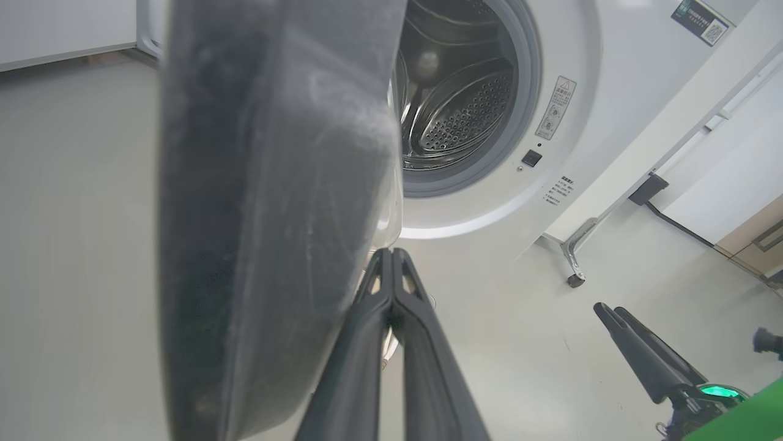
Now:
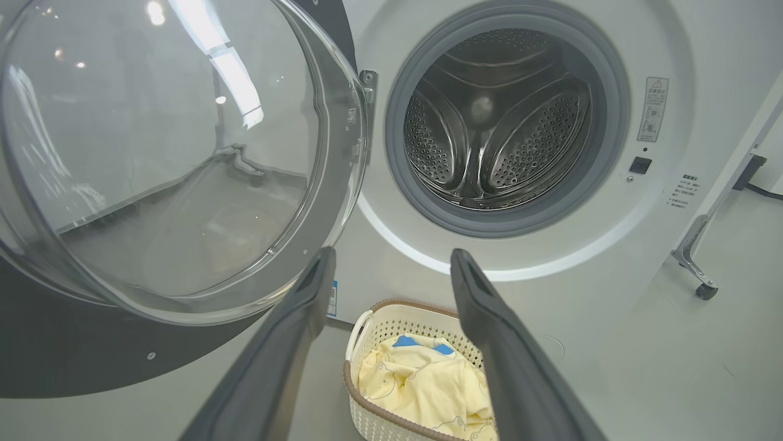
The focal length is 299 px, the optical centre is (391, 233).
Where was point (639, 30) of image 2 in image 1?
[564, 27]
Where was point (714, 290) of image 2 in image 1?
[581, 281]
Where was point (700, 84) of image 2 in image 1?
[598, 97]
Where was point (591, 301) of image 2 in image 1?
[466, 269]
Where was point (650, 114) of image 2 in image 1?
[552, 112]
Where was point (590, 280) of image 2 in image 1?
[468, 250]
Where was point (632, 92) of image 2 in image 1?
[542, 87]
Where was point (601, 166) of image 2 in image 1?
[500, 151]
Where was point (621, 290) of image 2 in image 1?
[491, 264]
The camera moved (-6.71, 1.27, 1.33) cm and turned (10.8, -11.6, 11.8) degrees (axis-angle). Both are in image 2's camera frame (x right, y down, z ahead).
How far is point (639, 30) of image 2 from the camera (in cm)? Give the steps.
Match in image 1: (564, 27)
Lens distortion: too large to triangulate
Estimated depth ≈ 35.0 cm
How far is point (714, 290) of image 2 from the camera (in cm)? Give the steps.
Match in image 1: (581, 281)
Lens distortion: too large to triangulate
Estimated depth ≈ 99.1 cm
